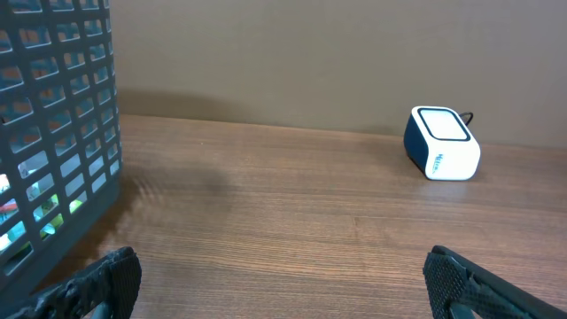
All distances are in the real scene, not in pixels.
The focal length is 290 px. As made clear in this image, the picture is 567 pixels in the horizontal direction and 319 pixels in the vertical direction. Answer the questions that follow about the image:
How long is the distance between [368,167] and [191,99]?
388 millimetres

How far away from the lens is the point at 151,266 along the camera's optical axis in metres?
0.291

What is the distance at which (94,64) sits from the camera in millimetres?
280

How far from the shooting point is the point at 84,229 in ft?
1.012

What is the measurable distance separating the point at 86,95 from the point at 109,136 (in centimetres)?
6.5

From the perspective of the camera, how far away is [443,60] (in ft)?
1.768

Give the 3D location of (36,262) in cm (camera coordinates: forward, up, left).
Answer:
(24.0, -8.7, 20.9)

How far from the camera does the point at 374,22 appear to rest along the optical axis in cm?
51.1

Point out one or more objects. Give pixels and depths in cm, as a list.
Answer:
- basket wall [53,133]: 24.0 cm

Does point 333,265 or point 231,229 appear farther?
point 231,229

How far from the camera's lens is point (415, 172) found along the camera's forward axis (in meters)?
0.492

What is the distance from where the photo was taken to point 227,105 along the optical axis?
0.613 meters

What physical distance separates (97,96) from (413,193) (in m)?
0.430

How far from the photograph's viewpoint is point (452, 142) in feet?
1.496

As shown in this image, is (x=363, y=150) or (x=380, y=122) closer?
(x=363, y=150)

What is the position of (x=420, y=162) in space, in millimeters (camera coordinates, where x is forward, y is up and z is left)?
(485, -4, -231)

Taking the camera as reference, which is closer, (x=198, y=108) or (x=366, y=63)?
(x=366, y=63)

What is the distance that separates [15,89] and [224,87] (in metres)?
0.413
